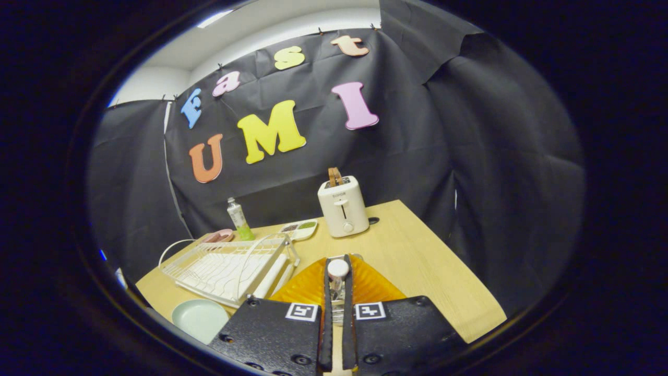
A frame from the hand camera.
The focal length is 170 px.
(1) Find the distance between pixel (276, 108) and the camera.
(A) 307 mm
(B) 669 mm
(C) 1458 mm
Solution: B
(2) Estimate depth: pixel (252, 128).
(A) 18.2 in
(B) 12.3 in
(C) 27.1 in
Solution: C
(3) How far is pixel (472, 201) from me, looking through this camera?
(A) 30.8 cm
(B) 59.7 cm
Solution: B
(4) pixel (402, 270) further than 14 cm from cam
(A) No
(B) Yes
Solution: B
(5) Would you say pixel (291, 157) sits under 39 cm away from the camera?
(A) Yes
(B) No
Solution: B
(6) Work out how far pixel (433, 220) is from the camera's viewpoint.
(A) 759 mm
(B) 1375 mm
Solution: A
